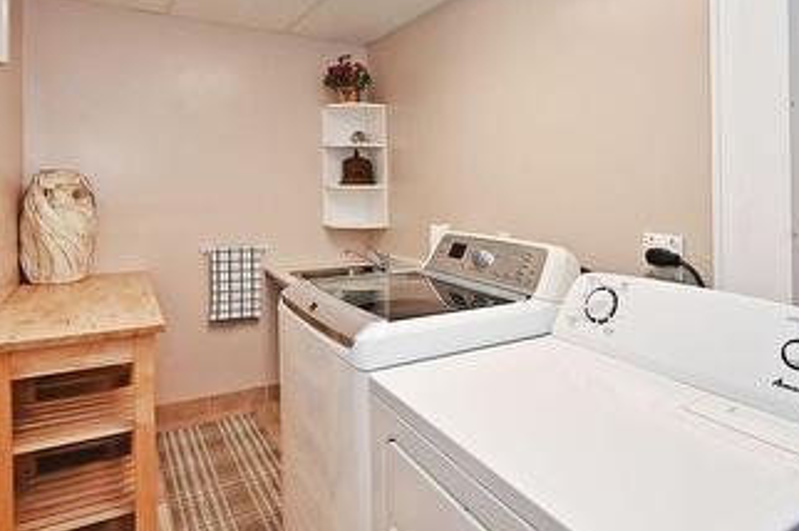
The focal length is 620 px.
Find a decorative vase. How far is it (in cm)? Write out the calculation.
Pixel: (58, 227)
Edge pixels: (53, 281), (60, 169)
Apparent span = √((60 - 53)² + (281 - 169)²) = 112 px
Actual span ≈ 39.7 cm
Depth = focal length · actual span / apparent span = 620 · 39.7 / 112 = 219.8 cm
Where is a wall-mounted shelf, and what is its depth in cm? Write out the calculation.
Pixel: (341, 150)
Edge pixels: (353, 102), (353, 227)
Apparent span = 227 - 102 = 125 px
Actual span ≈ 59.3 cm
Depth = focal length · actual span / apparent span = 620 · 59.3 / 125 = 294.1 cm
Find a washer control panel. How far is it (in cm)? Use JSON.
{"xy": [748, 353], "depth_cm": 113.7}
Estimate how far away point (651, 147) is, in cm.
162.4
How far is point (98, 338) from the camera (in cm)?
169.3
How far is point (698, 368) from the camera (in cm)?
118.3
